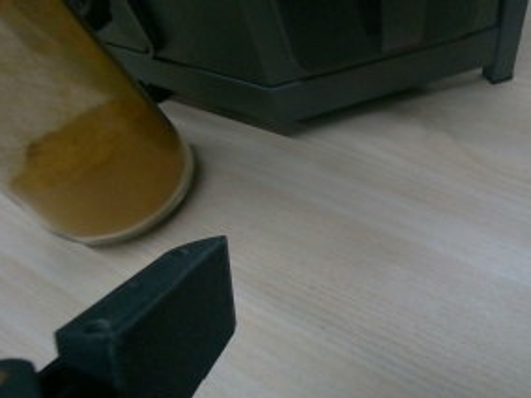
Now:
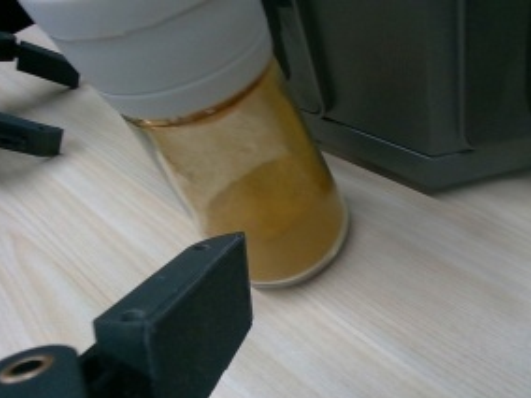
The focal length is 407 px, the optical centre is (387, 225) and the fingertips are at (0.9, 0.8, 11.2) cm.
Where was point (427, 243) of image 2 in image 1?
[280, 182]
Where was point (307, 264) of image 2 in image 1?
[145, 214]
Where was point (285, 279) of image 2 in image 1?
[120, 232]
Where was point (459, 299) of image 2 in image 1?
[320, 238]
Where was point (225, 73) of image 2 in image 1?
out of view
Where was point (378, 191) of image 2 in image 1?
[230, 136]
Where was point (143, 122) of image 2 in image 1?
out of view
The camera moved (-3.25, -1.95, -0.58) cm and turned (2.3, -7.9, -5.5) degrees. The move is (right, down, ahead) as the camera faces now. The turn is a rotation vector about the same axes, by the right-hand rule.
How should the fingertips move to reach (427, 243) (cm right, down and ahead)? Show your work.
Same point in image 1: (280, 182)
Lens distortion: small
Without the rotation = (280, 182) rotated by (-2.3, 7.9, 5.5) degrees = (342, 192)
Parallax in x = 342 - 427 = -85 px
Pixels from centre = 342 - 387 = -45 px
Depth = (focal length * move right - pixels from centre * move ahead) / parallax = (407 * (-3.25) - (-45) * (-0.58)) / (-85) = (-1322.75 - 26.1) / (-85) = -1348.85 / (-85) = 15.9 cm
Right of the camera = (x - centre x) * depth / focal length = (427 - 387) * 15.9 / 407 = 1.6 cm
Down from the camera = (y - centre y) * depth / focal length = (243 - 225) * 15.9 / 407 = 0.7 cm
From the fingertips = (right, down, depth) - fingertips = (1.6, 0.7, 15.9) - (0.9, 0.8, 11.2) = (0.7, -0.1, 4.7) cm
Between the fingers? no
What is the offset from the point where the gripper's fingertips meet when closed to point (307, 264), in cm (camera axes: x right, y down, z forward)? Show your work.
Same point in image 1: (145, 214)
Lens distortion: small
Without the rotation = (145, 214) rotated by (-2.3, 7.9, 5.5) degrees = (217, 212)
Parallax in x = 217 - 307 = -90 px
Pixels from centre = 217 - 387 = -170 px
Depth = (focal length * move right - pixels from centre * move ahead) / parallax = (407 * (-3.25) - (-170) * (-0.58)) / (-90) = (-1322.75 - 98.6) / (-90) = -1421.35 / (-90) = 15.8 cm
Right of the camera = (x - centre x) * depth / focal length = (307 - 387) * 15.8 / 407 = -3.1 cm
Down from the camera = (y - centre y) * depth / focal length = (264 - 225) * 15.8 / 407 = 1.5 cm
From the fingertips = (right, down, depth) - fingertips = (-3.1, 1.5, 15.8) - (0.9, 0.8, 11.2) = (-4.0, 0.7, 4.6) cm
Between the fingers? no
